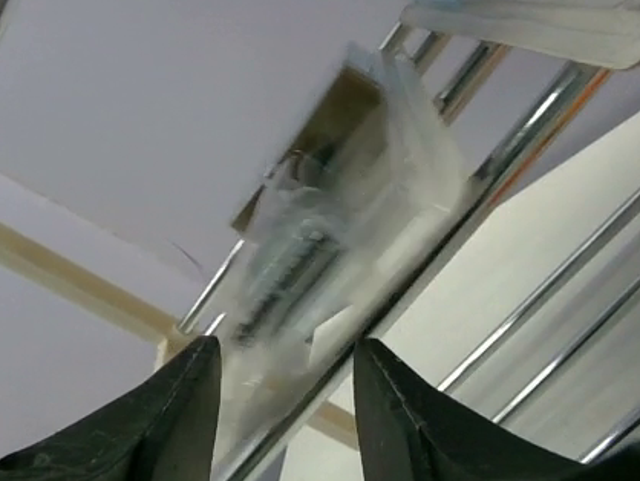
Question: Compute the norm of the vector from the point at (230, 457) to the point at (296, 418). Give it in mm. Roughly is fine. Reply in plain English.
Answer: About 35 mm.

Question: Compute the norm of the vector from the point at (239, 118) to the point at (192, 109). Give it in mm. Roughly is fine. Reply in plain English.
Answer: About 41 mm.

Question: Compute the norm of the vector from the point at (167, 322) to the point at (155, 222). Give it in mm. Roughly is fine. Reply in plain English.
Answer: About 291 mm.

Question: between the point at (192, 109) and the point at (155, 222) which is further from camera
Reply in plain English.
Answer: It's the point at (155, 222).

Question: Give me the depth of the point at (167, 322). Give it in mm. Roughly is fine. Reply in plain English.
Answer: I'd say 351 mm.

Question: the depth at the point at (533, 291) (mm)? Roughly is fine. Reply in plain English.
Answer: Depth: 395 mm.

